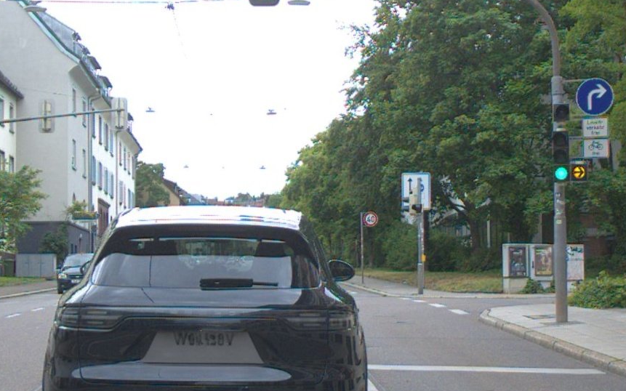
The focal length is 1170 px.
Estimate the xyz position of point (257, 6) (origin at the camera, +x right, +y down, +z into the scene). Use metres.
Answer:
(-0.92, -2.96, 19.41)

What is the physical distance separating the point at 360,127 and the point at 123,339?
49593 millimetres

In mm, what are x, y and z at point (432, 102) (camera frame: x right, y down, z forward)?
(4473, -3318, 44003)

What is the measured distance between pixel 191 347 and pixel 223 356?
19 cm

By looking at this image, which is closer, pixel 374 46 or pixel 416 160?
pixel 416 160

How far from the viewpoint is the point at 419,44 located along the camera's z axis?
44768mm

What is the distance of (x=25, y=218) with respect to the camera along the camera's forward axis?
181 ft

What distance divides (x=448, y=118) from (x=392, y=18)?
4.61m

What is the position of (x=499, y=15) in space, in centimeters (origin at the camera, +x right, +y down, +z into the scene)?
(663, -610, 4212)

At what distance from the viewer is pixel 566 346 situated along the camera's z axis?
16332 millimetres

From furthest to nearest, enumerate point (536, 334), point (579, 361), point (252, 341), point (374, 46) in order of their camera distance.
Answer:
point (374, 46)
point (536, 334)
point (579, 361)
point (252, 341)

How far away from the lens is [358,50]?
54.5m

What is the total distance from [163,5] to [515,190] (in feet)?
57.4

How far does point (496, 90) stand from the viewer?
47.6 metres

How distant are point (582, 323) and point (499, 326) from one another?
173 centimetres

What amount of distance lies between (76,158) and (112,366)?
66.0 m

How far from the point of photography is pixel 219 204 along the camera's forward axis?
778cm

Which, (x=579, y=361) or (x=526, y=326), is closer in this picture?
(x=579, y=361)

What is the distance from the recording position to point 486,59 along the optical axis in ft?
144

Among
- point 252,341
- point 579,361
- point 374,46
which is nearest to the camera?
point 252,341

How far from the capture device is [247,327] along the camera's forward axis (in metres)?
6.08

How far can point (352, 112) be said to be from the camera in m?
55.9
